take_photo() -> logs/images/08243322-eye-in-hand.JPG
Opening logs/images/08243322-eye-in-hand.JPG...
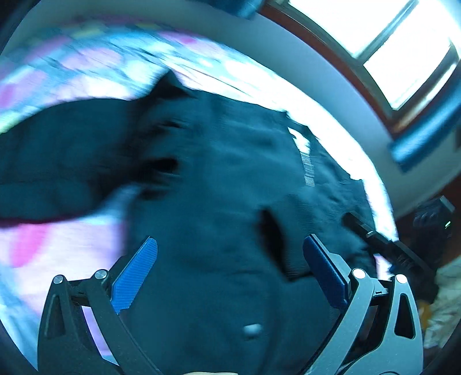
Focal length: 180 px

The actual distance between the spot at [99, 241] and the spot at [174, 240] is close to 7.2 cm.
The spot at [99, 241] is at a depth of 12.1 cm.
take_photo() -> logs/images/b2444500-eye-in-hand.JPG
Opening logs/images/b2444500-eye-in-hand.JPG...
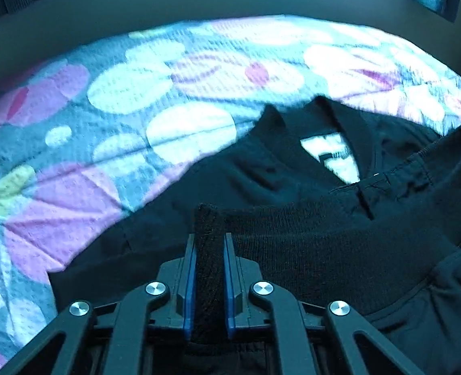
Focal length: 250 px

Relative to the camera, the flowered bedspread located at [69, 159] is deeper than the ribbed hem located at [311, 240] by 7.7 cm.
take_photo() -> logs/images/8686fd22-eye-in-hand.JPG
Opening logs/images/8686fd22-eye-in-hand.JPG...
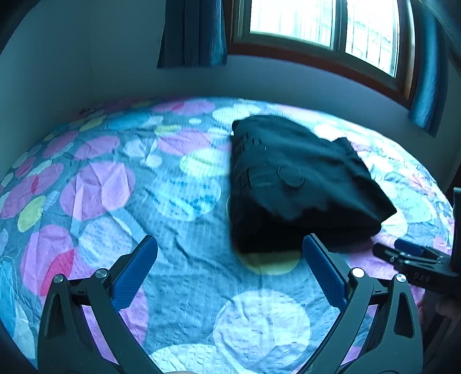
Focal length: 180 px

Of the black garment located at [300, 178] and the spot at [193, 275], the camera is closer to the spot at [193, 275].
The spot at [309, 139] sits 29.9 cm from the camera.
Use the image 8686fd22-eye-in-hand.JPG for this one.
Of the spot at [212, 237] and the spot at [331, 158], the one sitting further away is the spot at [331, 158].
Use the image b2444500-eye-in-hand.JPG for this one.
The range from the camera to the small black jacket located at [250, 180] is 19.8 cm.
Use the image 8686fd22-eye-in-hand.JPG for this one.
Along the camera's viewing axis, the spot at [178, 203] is 24.2 cm out.
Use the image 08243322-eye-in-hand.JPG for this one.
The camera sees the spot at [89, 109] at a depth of 16.9 cm.
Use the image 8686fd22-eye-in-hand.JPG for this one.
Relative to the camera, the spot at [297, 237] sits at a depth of 19.1 cm.
